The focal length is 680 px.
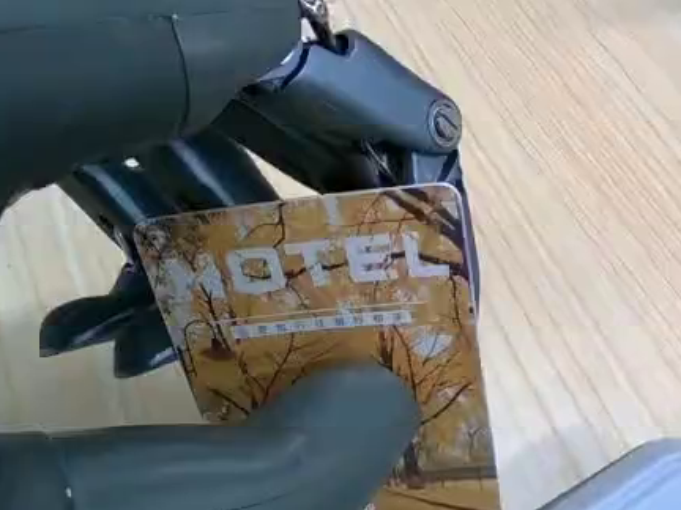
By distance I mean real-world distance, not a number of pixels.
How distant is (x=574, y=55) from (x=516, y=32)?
27mm

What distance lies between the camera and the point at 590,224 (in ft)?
0.732

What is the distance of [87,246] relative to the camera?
20.4cm

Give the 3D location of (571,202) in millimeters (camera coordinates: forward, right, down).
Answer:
(228, 80, -18)

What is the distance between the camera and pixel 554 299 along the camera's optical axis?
0.202 meters

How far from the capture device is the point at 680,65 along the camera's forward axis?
0.934 feet

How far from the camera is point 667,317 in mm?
203

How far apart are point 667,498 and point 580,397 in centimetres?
4.7

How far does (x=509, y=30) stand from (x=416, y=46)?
46 mm

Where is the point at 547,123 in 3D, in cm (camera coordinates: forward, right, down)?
(25.2, 7.9, -5.0)

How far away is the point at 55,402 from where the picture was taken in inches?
6.93

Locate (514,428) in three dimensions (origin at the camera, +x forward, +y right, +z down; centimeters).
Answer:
(17.3, 4.6, 4.6)

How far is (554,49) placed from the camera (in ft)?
0.923

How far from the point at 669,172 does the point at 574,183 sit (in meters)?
0.041

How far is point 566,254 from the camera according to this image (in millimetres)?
214

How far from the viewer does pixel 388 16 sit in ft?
0.911

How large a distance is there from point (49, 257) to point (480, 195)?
0.435 feet
